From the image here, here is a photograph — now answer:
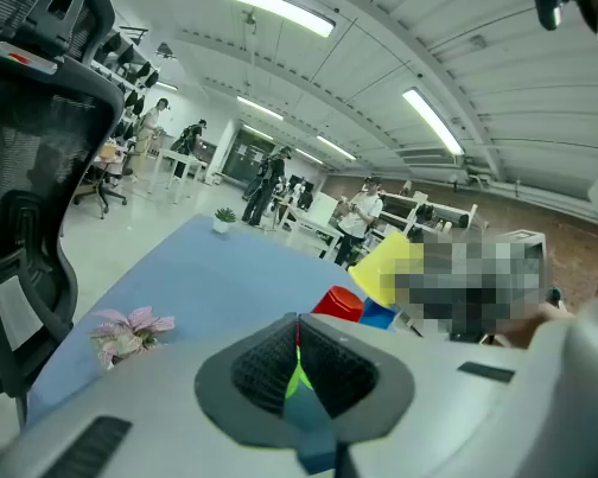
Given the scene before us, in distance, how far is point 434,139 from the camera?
2388 millimetres

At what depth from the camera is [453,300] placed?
154 millimetres

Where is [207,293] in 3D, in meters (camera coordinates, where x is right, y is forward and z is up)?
(-0.176, 0.317, -0.107)

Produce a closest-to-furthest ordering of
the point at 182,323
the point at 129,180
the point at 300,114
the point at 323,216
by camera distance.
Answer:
the point at 182,323, the point at 323,216, the point at 129,180, the point at 300,114

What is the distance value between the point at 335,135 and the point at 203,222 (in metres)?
4.852

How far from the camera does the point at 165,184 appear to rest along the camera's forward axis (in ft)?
10.342

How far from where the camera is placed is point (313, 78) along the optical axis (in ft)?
7.806

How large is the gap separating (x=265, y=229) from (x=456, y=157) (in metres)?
3.711

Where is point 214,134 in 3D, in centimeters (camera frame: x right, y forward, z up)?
(-243.8, 434.5, 298.1)

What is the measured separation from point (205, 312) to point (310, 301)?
27.5cm

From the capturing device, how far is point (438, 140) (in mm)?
2357

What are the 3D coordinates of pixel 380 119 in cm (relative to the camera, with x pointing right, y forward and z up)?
(150.5, 270.8, 216.5)

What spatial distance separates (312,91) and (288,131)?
6.960ft

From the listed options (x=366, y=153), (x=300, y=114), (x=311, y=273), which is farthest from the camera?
(x=366, y=153)

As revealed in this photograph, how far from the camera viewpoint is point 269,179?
10.085ft

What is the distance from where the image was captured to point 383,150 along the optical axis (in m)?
3.724

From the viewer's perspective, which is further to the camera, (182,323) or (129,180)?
(129,180)

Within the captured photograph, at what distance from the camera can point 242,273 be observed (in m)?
0.445

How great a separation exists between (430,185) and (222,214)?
4.217m

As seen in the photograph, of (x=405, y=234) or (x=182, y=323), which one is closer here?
(x=182, y=323)

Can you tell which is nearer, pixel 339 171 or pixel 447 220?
pixel 447 220

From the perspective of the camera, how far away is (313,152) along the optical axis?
473.2 centimetres
